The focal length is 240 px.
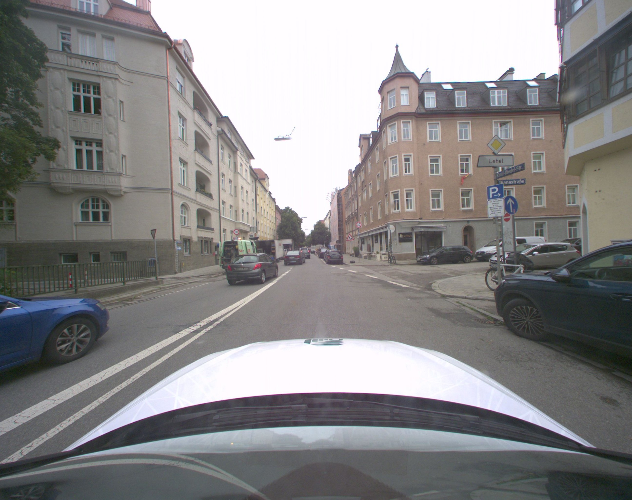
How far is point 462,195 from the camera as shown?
2347 cm

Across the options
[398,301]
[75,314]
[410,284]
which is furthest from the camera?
[410,284]

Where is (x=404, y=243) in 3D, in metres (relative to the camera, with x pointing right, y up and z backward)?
(8.20, 0.54, -23.12)

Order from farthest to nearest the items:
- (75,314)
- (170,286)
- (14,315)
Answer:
(170,286)
(75,314)
(14,315)

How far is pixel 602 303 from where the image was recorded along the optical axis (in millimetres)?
2865

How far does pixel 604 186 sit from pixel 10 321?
43.3ft

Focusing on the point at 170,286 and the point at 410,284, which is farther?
the point at 170,286

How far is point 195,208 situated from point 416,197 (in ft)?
70.1

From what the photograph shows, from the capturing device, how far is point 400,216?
22.8 m

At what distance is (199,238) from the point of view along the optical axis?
2339cm

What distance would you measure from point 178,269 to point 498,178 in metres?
21.5

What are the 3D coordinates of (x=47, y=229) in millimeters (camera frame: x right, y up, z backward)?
(-18715, 1268, -16229)

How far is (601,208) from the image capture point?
281 inches

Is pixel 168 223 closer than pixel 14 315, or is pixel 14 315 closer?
pixel 14 315

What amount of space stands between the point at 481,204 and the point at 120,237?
31480 millimetres

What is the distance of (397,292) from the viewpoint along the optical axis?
26.5 feet

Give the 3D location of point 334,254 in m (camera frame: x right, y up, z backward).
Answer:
(1.47, -0.62, -24.17)

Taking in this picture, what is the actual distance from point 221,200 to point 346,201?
31.7 meters

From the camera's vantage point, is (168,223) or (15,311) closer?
(15,311)

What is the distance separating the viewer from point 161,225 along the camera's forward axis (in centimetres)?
1850

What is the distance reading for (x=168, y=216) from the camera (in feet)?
61.3

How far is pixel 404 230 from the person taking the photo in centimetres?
2311

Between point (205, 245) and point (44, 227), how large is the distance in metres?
11.3
